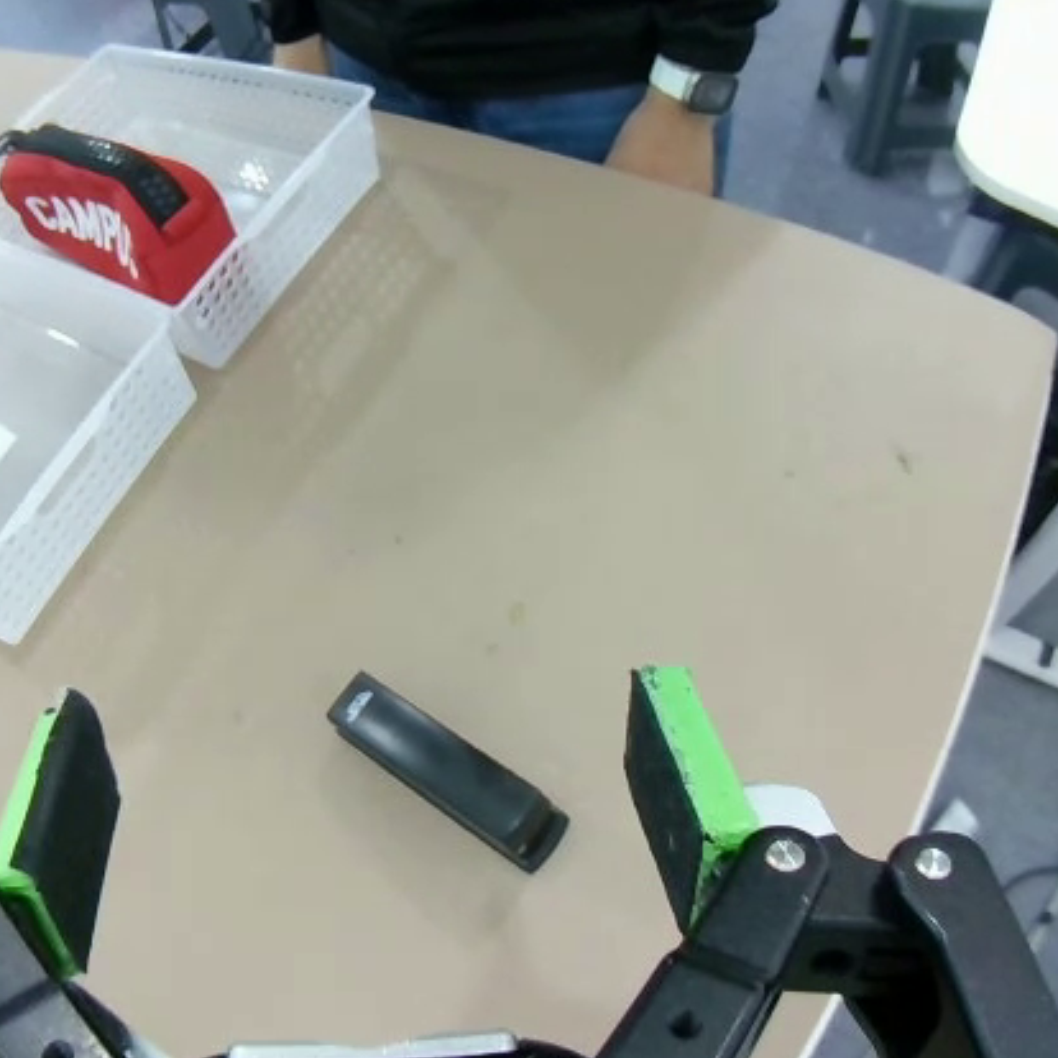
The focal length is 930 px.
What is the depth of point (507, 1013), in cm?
36.7
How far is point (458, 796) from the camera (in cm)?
38.3
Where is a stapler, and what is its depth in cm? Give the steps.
Location: (451, 773)
Edge pixels: (339, 694), (554, 847)
Span in the image = sqrt((554 - 339)**2 + (847 - 694)**2) = 264 px
Actual span ~ 11.9 cm
Distance = focal length * actual span / span in the image = 930 * 11.9 / 264 = 41.9 cm
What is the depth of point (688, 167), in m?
0.68
